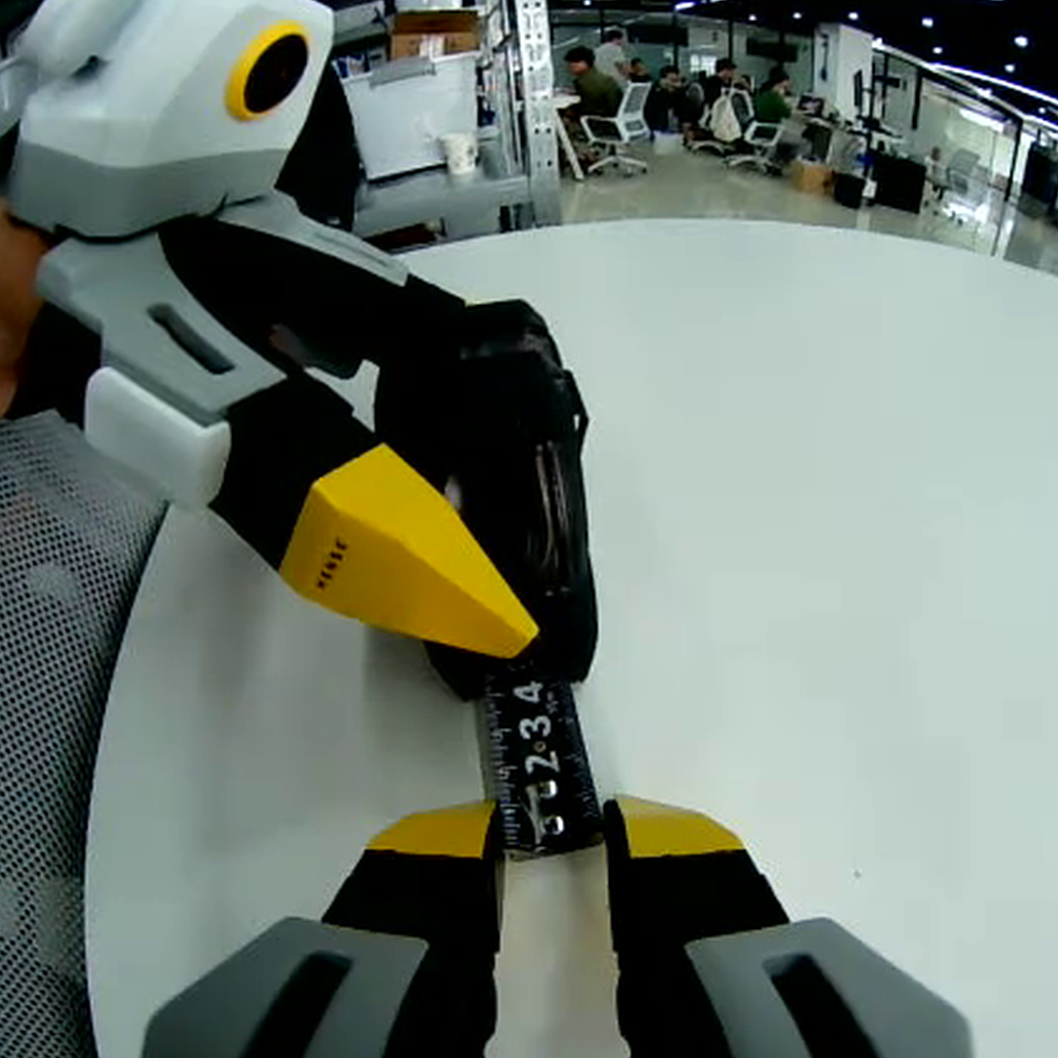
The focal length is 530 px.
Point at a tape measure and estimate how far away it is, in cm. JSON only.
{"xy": [551, 815], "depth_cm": 10.8}
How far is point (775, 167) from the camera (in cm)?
325.2
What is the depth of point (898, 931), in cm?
8.7
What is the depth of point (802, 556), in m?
0.166
